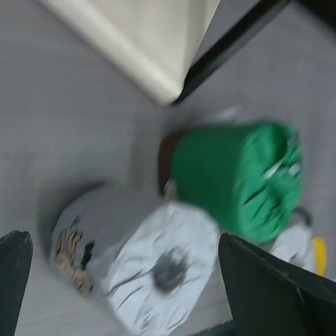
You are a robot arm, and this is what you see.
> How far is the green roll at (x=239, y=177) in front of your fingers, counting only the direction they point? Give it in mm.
121 millimeters
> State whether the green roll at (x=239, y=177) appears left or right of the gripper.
right
